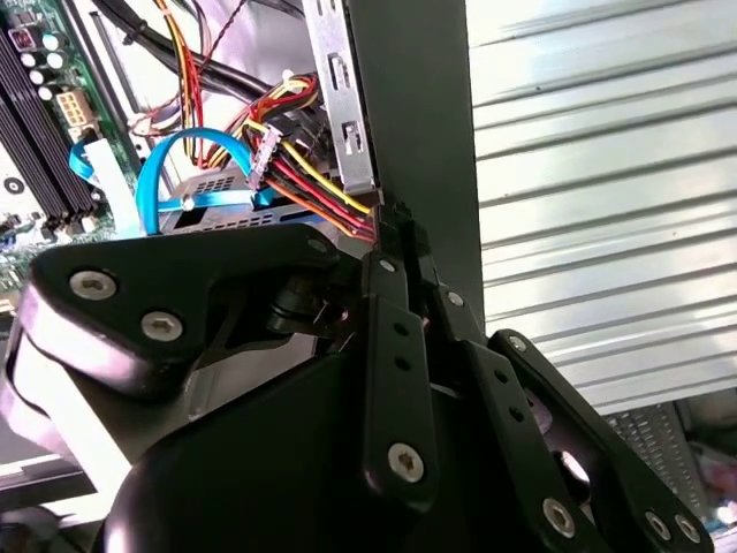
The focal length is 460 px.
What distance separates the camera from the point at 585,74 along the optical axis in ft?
1.059

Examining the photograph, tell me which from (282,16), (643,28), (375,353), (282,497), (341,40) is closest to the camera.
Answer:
(282,497)

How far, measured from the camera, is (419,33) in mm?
140

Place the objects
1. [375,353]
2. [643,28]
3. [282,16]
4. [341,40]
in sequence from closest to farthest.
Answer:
[375,353] → [341,40] → [282,16] → [643,28]

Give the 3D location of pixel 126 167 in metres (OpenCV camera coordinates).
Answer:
(-0.164, -0.072, 0.307)

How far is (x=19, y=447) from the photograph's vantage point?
0.241 m

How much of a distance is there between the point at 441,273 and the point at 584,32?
236 millimetres

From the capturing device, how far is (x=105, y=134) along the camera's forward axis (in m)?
0.293

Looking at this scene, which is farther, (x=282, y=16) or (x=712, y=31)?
(x=712, y=31)

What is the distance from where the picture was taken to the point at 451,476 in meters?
0.076

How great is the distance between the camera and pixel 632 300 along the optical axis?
17.32 inches

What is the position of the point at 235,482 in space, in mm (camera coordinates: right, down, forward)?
(-17, 27, 59)

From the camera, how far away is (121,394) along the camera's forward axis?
0.232 ft

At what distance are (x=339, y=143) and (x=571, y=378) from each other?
42.8cm

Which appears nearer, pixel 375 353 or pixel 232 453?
pixel 232 453

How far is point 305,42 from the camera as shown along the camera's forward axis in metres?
0.287

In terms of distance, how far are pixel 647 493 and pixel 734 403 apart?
0.778 m

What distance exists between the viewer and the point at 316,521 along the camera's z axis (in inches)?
2.37

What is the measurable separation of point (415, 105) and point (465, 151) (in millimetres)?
25

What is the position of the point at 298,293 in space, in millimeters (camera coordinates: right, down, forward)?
(-17, 5, 113)

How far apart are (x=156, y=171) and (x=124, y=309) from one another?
0.093m

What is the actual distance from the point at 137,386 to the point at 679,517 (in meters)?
0.100

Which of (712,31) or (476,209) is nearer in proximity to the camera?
(476,209)
